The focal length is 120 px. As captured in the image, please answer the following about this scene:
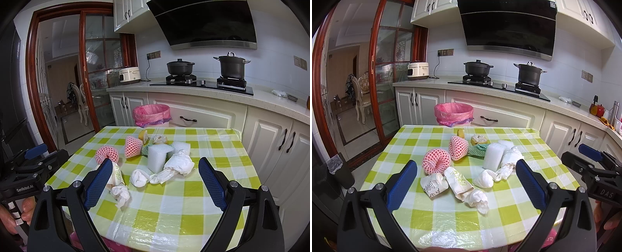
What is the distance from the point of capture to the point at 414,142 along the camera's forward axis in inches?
20.09

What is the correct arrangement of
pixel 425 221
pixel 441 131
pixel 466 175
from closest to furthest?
1. pixel 425 221
2. pixel 466 175
3. pixel 441 131

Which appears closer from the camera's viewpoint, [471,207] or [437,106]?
[471,207]

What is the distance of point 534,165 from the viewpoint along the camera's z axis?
409mm

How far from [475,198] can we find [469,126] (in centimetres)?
46.8

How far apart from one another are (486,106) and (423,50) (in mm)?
1390

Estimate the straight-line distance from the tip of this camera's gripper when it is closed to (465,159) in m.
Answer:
0.319

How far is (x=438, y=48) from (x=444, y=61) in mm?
241

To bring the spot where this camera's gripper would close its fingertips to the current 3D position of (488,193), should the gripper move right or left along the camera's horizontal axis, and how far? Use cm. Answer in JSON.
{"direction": "right", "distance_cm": 6.3}

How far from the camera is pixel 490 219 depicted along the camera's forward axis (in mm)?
233

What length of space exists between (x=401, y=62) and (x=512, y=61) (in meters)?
1.425

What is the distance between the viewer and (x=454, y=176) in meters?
0.308

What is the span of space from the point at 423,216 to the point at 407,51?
1858 mm

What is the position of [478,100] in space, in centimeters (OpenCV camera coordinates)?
(8.8, -18.6, 81.5)

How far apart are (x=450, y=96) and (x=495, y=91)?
35.5 centimetres

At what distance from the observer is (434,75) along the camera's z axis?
1.543m

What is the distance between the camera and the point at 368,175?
29.5 cm

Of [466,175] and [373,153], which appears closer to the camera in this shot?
[466,175]

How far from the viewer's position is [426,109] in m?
1.080

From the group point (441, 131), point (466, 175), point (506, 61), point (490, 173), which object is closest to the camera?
point (490, 173)

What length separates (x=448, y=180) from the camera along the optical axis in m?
0.295

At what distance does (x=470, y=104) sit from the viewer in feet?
2.820

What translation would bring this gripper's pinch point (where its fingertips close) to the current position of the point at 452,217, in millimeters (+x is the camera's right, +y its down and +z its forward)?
(-35, 188, 105)

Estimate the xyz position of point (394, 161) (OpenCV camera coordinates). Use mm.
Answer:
(-275, 128, 387)

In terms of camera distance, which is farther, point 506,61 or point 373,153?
point 373,153

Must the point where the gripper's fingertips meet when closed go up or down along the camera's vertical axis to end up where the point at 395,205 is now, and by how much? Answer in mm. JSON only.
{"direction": "down", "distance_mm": 23}

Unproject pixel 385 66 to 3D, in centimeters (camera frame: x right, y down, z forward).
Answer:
(-101.4, -76.4, 110.9)
